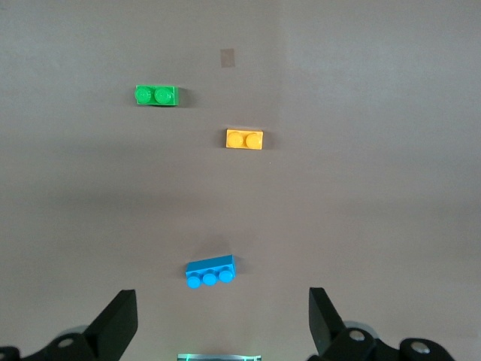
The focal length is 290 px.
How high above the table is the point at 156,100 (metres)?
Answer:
Its height is 0.051 m.
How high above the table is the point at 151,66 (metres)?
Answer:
It's 0.000 m up.
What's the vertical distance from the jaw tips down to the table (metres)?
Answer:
I'd estimate 0.398 m.
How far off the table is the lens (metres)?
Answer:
It's 0.541 m up.
